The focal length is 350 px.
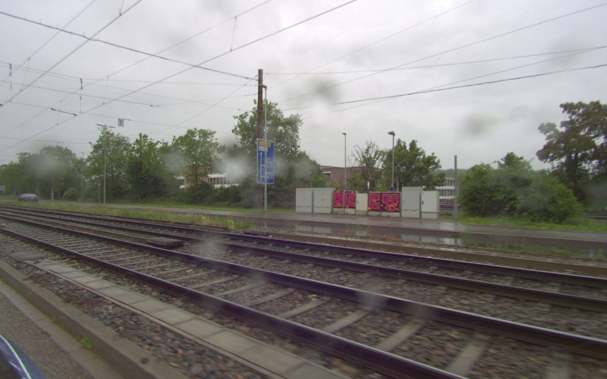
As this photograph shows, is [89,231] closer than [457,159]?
Yes

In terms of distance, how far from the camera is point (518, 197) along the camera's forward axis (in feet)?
56.0

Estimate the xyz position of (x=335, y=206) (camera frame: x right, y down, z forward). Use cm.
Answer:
(197, 104, 2206)

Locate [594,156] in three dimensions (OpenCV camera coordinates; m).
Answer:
(22.89, -2.52, 28.10)

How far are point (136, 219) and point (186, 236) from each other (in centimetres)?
676

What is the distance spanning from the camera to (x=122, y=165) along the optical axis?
60.7 meters

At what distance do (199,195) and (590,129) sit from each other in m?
45.2

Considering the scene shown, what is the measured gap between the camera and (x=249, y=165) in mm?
44589

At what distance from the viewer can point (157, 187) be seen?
58.6 metres

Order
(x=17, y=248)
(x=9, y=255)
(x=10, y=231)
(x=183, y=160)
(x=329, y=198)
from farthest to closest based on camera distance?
1. (x=183, y=160)
2. (x=329, y=198)
3. (x=10, y=231)
4. (x=17, y=248)
5. (x=9, y=255)

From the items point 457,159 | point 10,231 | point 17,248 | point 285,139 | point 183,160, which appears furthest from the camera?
point 183,160

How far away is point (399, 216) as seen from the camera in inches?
759

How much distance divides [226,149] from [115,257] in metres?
35.4

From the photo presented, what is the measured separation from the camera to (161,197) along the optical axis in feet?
182

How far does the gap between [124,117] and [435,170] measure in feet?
95.2

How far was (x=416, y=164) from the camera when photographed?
3654 cm

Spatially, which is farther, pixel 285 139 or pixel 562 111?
pixel 285 139

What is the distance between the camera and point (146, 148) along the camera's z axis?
57.1 meters

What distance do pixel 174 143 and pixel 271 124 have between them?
1523 centimetres

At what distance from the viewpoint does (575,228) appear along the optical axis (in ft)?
42.3

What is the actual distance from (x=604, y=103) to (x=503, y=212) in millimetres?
21892

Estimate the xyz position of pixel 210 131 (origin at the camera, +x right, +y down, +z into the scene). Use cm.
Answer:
(-1374, -831, 5080)

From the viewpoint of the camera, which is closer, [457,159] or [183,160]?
[457,159]
